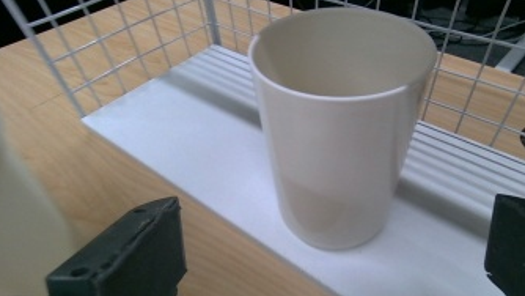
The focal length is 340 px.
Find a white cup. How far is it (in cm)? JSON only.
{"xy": [343, 60], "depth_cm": 16.6}
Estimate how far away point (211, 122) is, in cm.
26.4
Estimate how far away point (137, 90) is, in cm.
29.9
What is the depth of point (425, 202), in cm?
20.7
